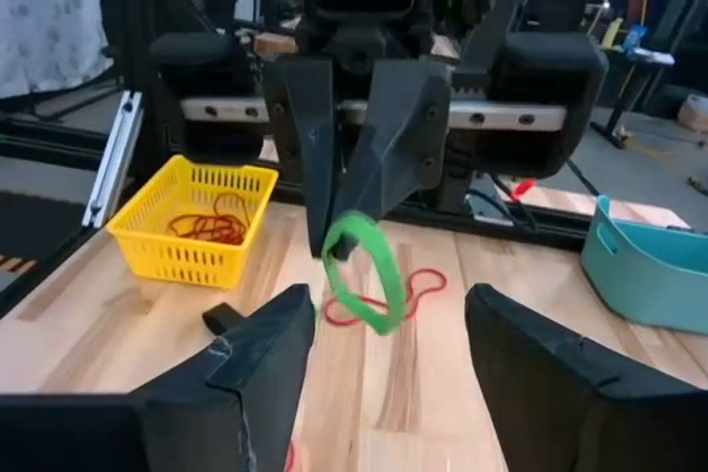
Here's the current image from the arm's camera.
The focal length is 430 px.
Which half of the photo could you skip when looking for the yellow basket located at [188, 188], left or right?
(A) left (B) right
B
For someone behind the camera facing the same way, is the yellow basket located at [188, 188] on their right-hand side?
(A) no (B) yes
A
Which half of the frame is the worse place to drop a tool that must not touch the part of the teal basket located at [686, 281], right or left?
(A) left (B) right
B
